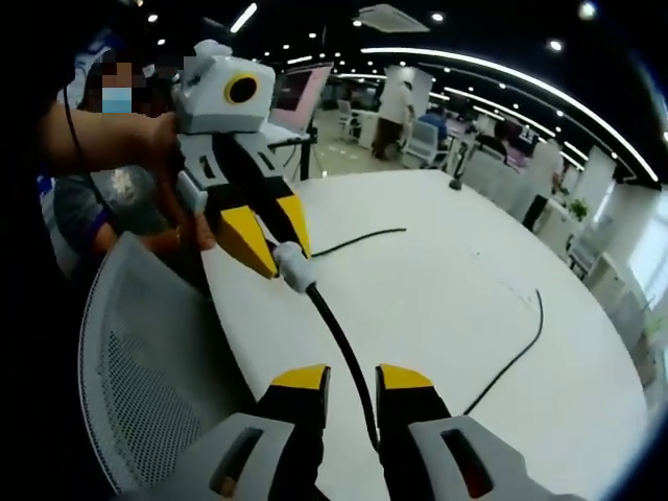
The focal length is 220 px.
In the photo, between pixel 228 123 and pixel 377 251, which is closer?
pixel 228 123

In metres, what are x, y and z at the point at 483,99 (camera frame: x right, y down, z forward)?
(3.739, -4.282, 3.824)

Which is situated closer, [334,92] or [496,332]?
[496,332]

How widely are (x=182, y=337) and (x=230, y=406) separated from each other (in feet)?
0.35

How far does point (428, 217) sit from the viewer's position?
620mm

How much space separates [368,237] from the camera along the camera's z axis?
49.0 centimetres

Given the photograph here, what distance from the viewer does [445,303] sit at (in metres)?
0.38

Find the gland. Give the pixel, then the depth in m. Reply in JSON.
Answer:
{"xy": [292, 265], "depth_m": 0.123}

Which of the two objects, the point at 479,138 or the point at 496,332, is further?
the point at 479,138

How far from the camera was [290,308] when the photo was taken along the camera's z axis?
32.4 centimetres

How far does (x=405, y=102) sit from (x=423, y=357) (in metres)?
3.56

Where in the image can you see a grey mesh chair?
[147,355]

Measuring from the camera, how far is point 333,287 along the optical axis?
0.37 metres

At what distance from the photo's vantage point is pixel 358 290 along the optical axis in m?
0.37

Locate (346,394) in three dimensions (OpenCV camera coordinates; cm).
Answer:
(0.2, 16.9, 24.1)

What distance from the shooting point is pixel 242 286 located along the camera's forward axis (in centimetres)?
33.5

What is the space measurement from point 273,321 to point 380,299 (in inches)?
6.98

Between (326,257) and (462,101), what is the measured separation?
3760 mm

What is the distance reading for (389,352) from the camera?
29.4 cm

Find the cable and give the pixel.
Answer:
(339, 334)
